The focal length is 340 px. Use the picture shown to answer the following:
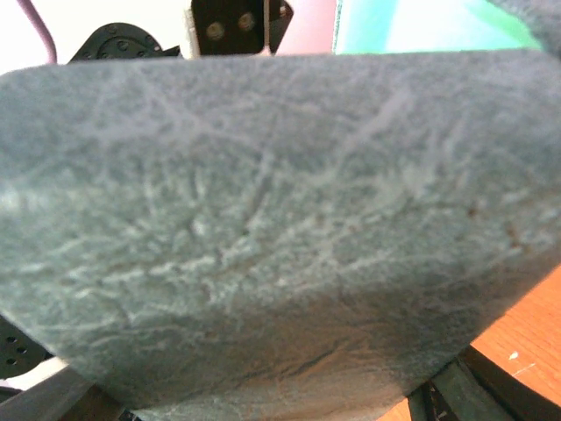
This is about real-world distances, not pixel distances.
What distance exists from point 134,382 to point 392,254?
5.3cm

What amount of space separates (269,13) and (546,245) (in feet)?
0.616

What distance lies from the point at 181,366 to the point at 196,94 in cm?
4.6

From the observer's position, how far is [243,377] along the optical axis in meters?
0.066

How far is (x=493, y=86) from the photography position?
4.6 cm

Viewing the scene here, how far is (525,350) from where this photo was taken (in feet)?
0.872

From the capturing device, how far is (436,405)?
77 millimetres

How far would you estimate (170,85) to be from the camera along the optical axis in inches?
1.69

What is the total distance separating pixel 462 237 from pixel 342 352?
2.9 cm

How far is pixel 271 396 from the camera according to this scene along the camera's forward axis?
0.245ft

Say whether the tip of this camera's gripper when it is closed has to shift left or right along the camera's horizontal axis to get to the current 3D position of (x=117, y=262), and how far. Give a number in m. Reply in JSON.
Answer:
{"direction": "left", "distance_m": 0.023}

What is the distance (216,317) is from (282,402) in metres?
0.040

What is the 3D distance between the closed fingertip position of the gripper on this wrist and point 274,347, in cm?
3.9

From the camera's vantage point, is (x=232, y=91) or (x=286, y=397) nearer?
(x=232, y=91)

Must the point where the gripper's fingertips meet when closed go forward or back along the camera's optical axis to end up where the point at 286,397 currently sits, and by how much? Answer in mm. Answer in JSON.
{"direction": "back", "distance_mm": 20}

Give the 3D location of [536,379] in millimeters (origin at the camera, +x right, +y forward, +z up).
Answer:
(191, 253, -127)

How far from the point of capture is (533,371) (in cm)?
25.6

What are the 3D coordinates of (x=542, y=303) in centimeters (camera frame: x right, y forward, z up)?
(20.9, 27.0, -7.5)

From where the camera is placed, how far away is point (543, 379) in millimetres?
250

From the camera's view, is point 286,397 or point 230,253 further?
point 286,397

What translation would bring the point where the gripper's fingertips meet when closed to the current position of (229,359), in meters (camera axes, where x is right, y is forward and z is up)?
(-0.010, -0.036, 0.006)

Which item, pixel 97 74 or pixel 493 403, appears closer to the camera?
pixel 97 74

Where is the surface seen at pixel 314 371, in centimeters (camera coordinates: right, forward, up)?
(0.7, 6.6, -3.2)

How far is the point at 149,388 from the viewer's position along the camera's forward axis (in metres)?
0.065
